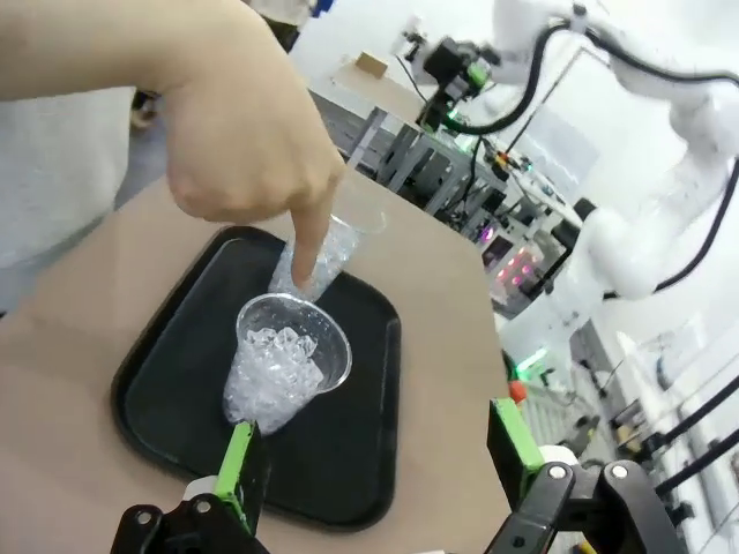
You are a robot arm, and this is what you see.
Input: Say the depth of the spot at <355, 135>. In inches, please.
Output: The spot at <355, 135> sits about 149 inches away.
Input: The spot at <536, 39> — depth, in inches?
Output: Roughly 22 inches.
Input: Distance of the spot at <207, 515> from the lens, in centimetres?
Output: The spot at <207, 515> sits about 9 centimetres away.
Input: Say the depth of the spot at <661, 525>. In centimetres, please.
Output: The camera is 7 centimetres from the spot at <661, 525>.
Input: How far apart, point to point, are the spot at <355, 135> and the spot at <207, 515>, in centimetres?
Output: Estimated: 399 centimetres.
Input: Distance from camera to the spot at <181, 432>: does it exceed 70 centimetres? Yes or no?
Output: No
